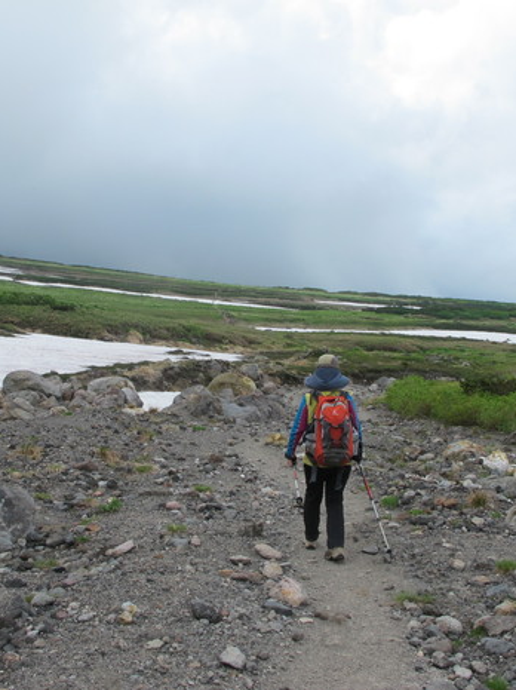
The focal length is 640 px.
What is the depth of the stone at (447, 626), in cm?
642.6
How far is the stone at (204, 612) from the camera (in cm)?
651.6
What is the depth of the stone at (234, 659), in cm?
573.4
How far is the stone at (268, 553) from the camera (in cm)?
863.3
